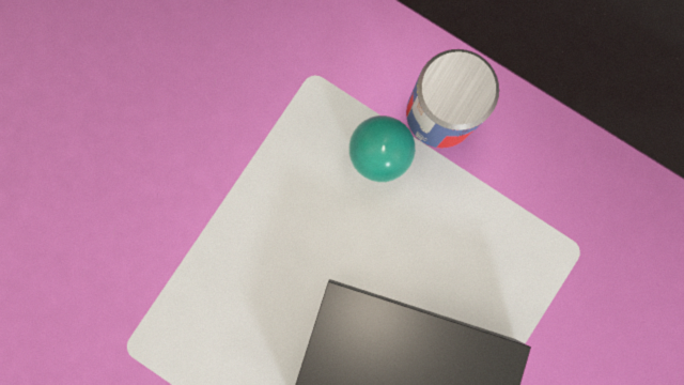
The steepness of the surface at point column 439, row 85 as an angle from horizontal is 0 deg.
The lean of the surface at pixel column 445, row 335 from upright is 90 deg.
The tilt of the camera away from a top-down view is 5 deg.
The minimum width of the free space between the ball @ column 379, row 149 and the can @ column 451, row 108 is 0.7 centimeters.
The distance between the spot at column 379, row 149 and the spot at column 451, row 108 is 8.1 centimeters.
